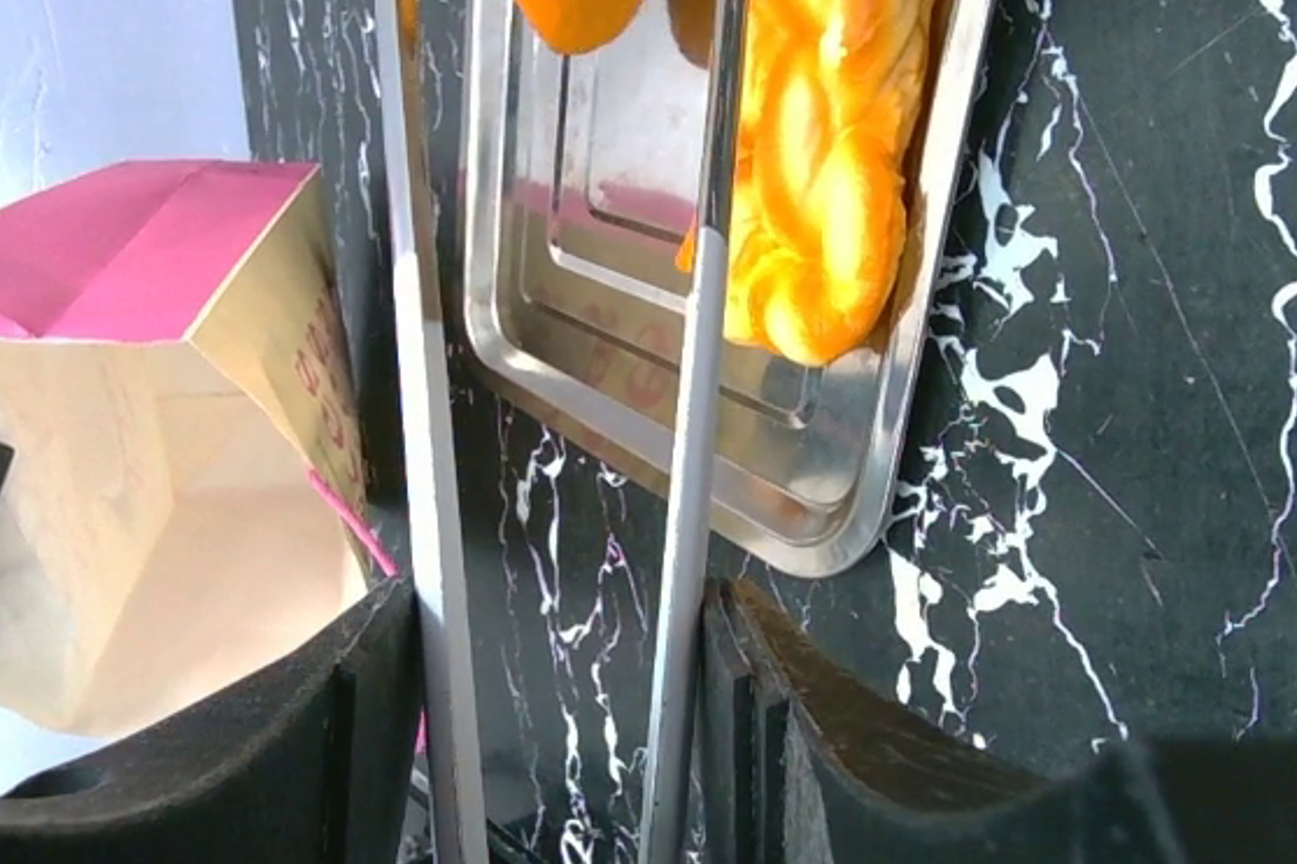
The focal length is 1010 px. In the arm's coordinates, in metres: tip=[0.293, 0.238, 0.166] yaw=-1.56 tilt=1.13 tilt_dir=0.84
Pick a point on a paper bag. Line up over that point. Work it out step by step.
Paper bag: pixel (105, 331)
Going straight down, the gripper lands at: (1120, 479)
Offset right in the picture ~ -0.261 m
Offset up in the picture ~ 0.025 m
Picture right, in the arm's axes = (cos(yaw), sin(yaw)) = (cos(-1.56), sin(-1.56)) = (0.011, -1.000)
Picture up, in the arm's axes = (-sin(yaw), cos(yaw)) = (1.000, 0.011)
Move = offset right * picture right + offset up * picture up = -0.261 * (0.011, -1.000) + 0.025 * (1.000, 0.011) = (0.022, 0.261) m
Target = tip + move = (0.293, 0.238) + (0.022, 0.261) = (0.315, 0.499) m
Distance to move = sqrt(0.022**2 + 0.261**2) = 0.262 m
Lined up before moving (within 0.02 m)? 0.262 >= 0.02, so no
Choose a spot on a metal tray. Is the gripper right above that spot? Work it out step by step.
Metal tray: pixel (585, 126)
Going straight down, the gripper lands at: (1120, 479)
Offset right in the picture ~ -0.216 m
Offset up in the picture ~ 0.097 m
Picture right, in the arm's axes = (cos(yaw), sin(yaw)) = (cos(-1.56), sin(-1.56)) = (0.011, -1.000)
Picture up, in the arm's axes = (-sin(yaw), cos(yaw)) = (1.000, 0.011)
Move = offset right * picture right + offset up * picture up = -0.216 * (0.011, -1.000) + 0.097 * (1.000, 0.011) = (0.095, 0.217) m
Target = tip + move = (0.293, 0.238) + (0.095, 0.217) = (0.388, 0.455) m
Distance to move = sqrt(0.095**2 + 0.217**2) = 0.237 m
Lined up (within 0.02 m)? 0.237 >= 0.02, so no
